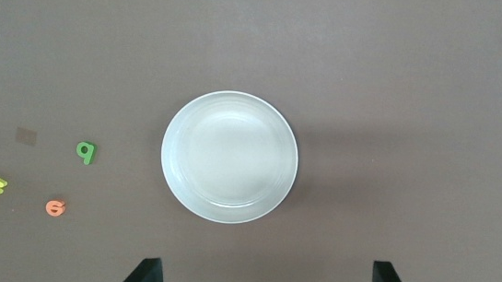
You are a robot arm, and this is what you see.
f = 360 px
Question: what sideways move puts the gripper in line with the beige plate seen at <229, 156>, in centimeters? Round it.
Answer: Left 8 centimeters.

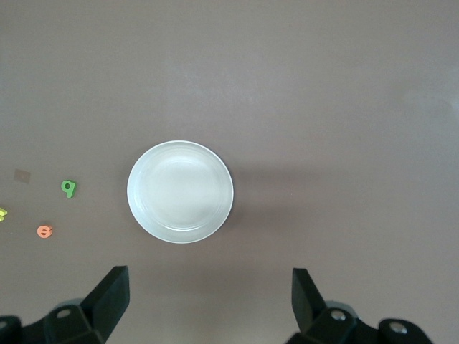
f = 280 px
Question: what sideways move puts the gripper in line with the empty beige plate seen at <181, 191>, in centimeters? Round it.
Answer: Left 8 centimeters.

